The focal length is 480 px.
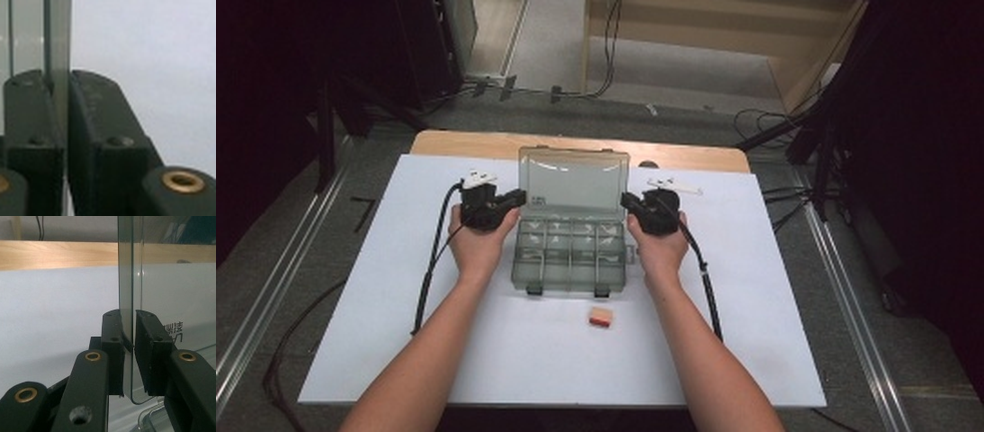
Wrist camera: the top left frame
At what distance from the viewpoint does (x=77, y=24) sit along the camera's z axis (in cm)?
23.2

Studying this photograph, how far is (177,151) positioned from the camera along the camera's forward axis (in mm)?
178

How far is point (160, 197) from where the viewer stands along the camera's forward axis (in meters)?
0.07

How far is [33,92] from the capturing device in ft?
0.32

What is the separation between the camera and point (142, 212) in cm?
7.6

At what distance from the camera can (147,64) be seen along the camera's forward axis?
209 mm

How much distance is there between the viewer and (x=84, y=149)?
87mm

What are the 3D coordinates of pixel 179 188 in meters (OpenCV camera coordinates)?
(0.011, 0.012, 0.075)

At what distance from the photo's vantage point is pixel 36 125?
3.36 inches

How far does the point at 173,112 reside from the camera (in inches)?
7.50
